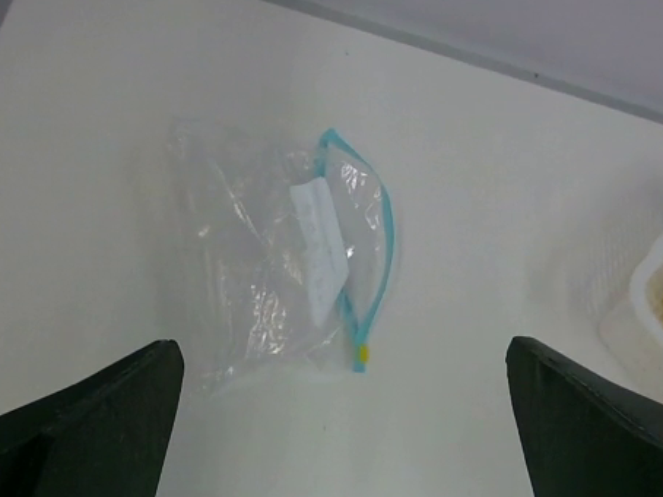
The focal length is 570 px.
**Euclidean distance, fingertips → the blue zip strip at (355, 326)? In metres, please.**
Around 0.355 meters to the blue zip strip at (355, 326).

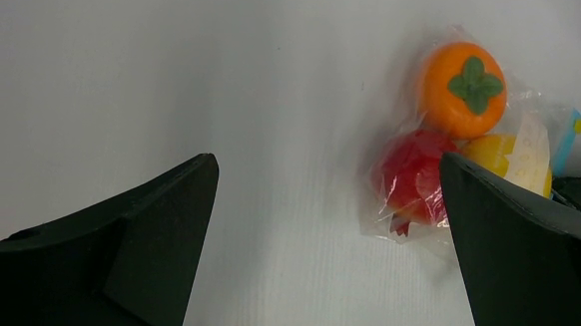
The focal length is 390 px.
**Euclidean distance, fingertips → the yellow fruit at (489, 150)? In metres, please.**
Around 0.209 meters to the yellow fruit at (489, 150).

